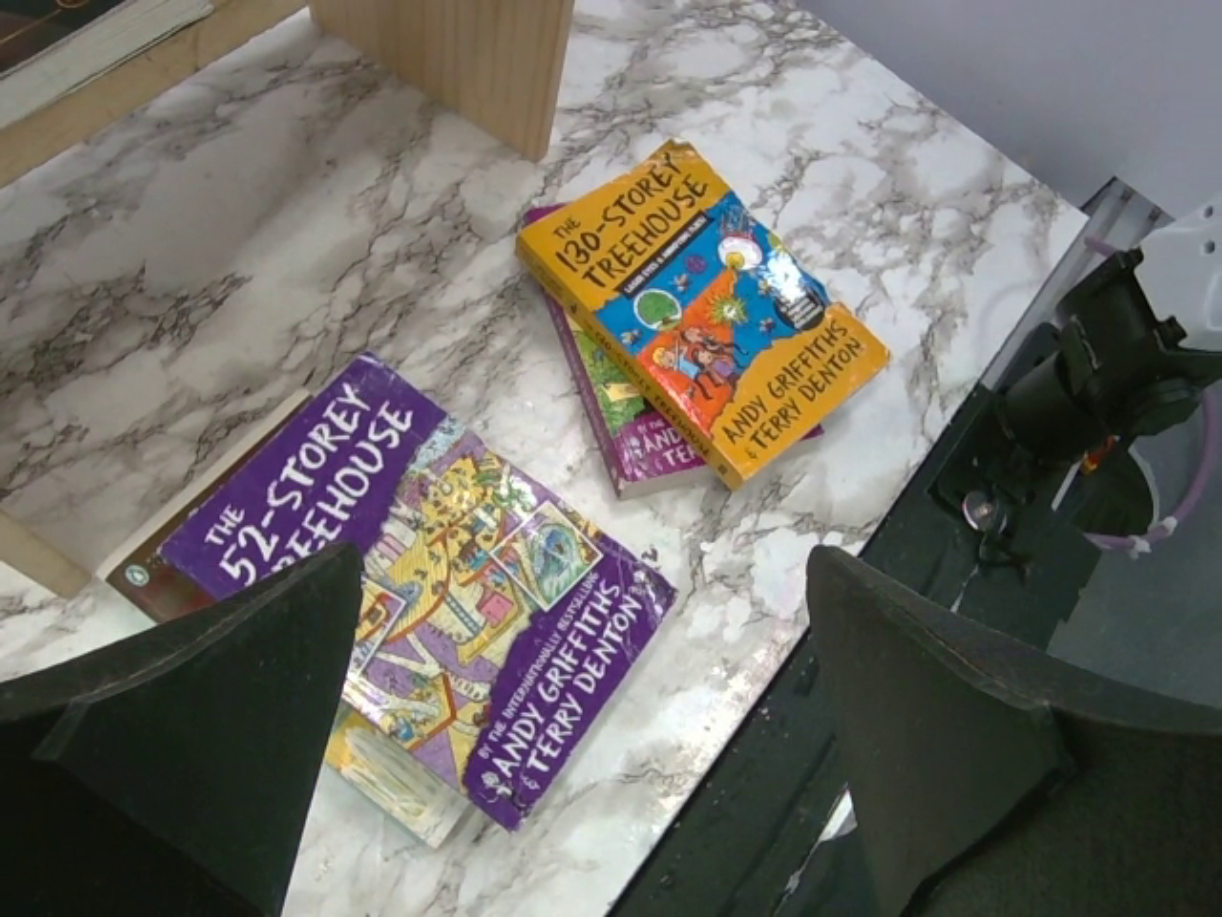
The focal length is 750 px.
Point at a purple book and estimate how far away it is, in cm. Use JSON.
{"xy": [480, 554], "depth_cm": 34.9}
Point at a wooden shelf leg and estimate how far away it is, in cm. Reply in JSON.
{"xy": [480, 58], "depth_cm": 48.4}
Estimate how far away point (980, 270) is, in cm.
58.5
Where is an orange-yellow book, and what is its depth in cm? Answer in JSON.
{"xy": [707, 308], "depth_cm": 44.3}
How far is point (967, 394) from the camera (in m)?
0.53
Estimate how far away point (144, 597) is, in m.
0.33
